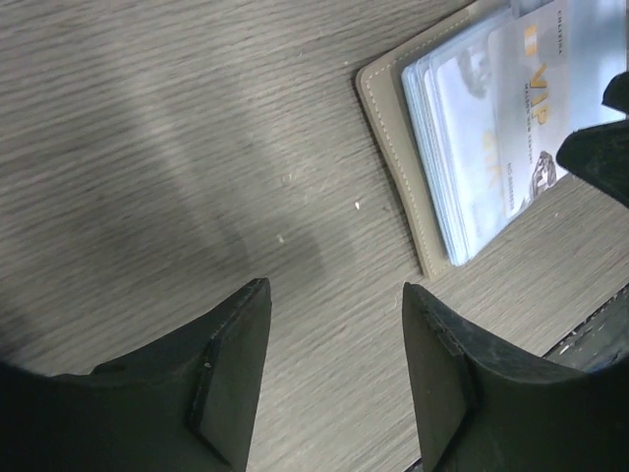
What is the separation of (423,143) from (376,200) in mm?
30

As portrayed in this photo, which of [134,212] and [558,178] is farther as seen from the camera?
[558,178]

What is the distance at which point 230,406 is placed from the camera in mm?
94

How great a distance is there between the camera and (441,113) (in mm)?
158

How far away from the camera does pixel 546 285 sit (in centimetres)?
26.2

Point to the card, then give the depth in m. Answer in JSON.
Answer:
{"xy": [525, 108], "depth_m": 0.182}

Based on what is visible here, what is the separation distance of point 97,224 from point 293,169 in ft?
0.212

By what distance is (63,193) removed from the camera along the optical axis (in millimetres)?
122

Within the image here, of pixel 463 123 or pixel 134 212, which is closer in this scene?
pixel 134 212

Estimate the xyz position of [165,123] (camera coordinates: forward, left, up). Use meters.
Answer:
(0.129, 0.044, 0.033)

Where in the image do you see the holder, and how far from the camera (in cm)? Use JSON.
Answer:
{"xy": [397, 147], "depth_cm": 16.9}

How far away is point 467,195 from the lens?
0.587 ft

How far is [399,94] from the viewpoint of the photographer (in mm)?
163

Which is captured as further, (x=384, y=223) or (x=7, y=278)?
(x=384, y=223)

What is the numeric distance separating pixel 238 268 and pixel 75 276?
0.050 m

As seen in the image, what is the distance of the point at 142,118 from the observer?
126mm

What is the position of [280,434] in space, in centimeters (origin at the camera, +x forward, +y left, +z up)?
(19.0, 1.5, -8.9)

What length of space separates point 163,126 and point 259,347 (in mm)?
72

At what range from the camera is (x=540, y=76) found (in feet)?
0.595
